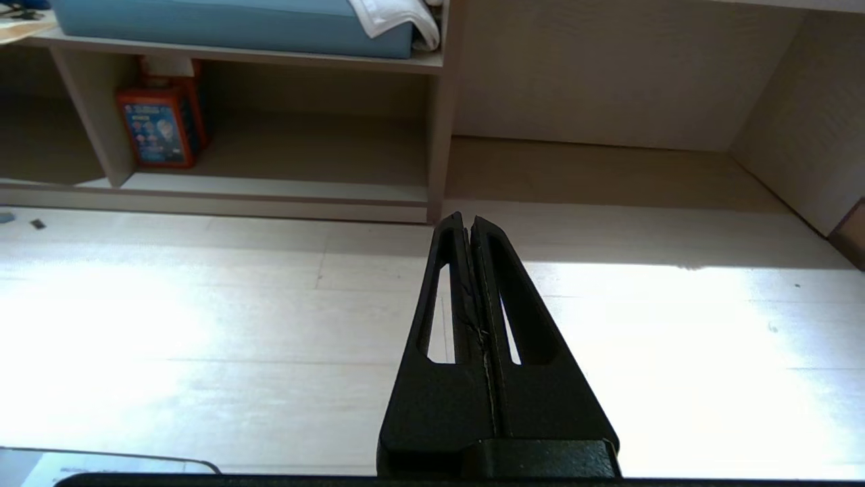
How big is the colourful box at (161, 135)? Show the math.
Real size ~ 19.4 cm
Edges: (149, 88), (170, 166)
Size in the image = sqrt((170 - 149)**2 + (166 - 88)**2) = 81 px
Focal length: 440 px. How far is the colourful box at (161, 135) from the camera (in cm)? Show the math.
Depth = focal length * real size / size in the image = 440 * 19.4 / 81 = 105.4 cm
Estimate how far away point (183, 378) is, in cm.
78.2
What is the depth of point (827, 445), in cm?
78.8
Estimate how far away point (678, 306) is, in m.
1.024
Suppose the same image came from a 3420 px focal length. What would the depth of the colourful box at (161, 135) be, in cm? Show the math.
Depth = focal length * real size / size in the image = 3420 * 19.4 / 81 = 819.1 cm
